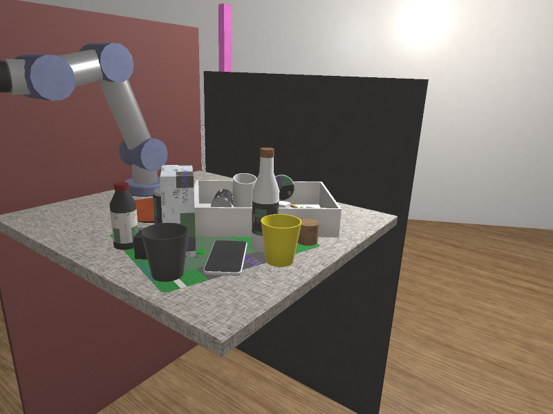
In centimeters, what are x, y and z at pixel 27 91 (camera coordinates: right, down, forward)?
(-57.5, -26.7, 92.5)

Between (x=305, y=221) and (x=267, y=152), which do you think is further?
(x=305, y=221)

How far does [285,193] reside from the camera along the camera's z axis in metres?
1.051

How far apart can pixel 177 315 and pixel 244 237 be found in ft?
1.161

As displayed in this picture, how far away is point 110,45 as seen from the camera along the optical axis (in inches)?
42.07

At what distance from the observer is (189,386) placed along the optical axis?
161.5cm

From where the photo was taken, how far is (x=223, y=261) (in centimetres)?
84.0

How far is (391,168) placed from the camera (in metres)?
1.213

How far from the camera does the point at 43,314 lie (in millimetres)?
1228

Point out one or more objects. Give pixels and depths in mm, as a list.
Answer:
- can (222, 199): 1041 mm
- jar (285, 187): 1052 mm
- mug (243, 190): 1101 mm
- bottle (264, 196): 866 mm

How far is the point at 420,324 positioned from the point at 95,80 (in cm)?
185.5

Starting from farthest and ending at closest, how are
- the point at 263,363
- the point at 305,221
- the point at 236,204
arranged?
the point at 263,363
the point at 236,204
the point at 305,221

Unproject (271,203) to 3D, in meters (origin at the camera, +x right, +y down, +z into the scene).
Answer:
(-0.011, -0.008, 0.873)

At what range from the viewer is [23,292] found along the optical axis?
116.4cm

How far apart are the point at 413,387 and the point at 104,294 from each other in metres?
1.272

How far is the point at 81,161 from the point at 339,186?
2.672ft

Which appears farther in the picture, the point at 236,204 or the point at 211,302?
the point at 236,204

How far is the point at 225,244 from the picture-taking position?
0.921 meters
